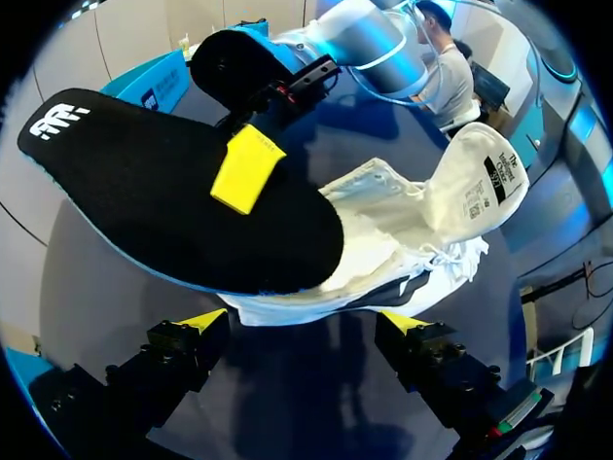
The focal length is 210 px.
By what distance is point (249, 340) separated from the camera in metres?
0.169

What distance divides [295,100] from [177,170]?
9.7 centimetres

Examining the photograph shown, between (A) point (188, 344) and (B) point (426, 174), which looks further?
(B) point (426, 174)

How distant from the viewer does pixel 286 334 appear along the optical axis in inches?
6.93

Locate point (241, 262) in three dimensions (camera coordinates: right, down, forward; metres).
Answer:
(-0.029, 0.014, 0.087)

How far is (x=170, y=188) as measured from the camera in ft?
0.231

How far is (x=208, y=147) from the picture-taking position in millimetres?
86

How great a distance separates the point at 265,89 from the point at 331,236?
0.108m

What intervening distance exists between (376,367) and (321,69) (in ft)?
0.843

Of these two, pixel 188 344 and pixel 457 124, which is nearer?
pixel 188 344

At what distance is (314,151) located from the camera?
292mm

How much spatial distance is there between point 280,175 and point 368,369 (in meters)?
0.189

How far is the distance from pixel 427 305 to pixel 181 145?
23.8cm

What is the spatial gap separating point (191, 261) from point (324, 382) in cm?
16.8

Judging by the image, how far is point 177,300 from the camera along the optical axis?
0.179 metres

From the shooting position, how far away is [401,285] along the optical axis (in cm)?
13.7

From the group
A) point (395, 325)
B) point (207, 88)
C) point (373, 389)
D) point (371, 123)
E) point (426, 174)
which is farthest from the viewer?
point (371, 123)

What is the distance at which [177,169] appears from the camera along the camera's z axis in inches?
2.89

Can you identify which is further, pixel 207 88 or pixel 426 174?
pixel 426 174

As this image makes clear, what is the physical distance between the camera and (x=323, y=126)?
326 mm

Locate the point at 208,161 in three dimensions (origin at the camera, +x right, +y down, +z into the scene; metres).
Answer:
(-0.045, -0.032, 0.085)

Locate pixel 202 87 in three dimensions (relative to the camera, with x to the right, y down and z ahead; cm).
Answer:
(-8.5, -11.9, 12.3)

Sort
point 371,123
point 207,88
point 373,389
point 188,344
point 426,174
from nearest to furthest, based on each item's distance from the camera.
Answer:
point 188,344 < point 207,88 < point 373,389 < point 426,174 < point 371,123
